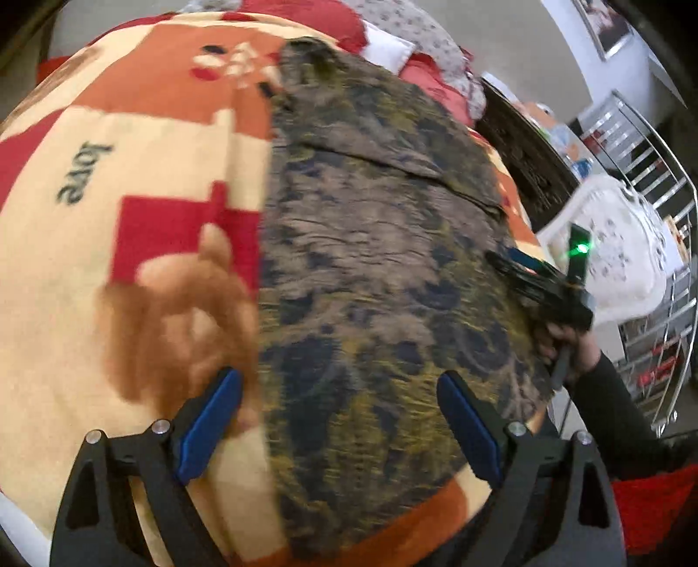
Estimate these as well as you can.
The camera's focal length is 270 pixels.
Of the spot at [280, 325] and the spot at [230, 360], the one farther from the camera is the spot at [280, 325].
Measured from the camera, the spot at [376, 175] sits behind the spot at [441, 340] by 0.055 m.
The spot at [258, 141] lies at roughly 0.189 m from the camera.
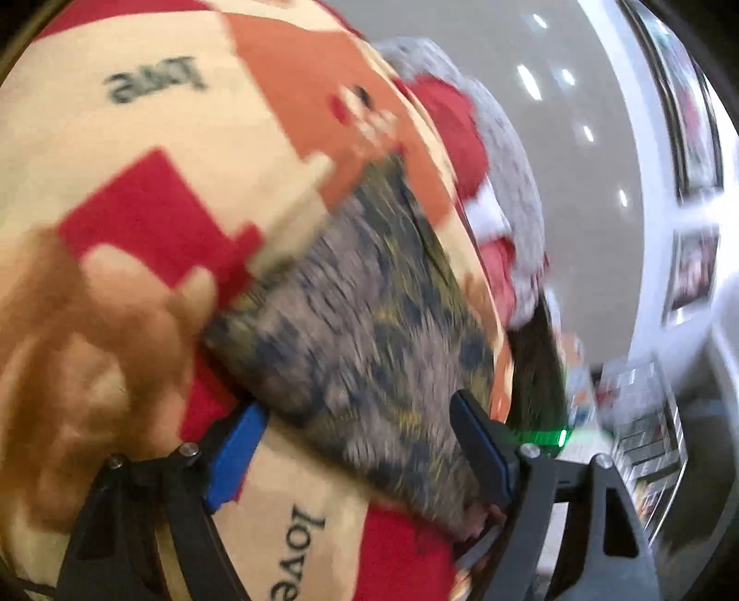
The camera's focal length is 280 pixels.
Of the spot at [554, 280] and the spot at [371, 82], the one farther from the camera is the spot at [554, 280].
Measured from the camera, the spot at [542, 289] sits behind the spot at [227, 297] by 1.348 m.
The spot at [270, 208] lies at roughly 0.131 m from the camera.
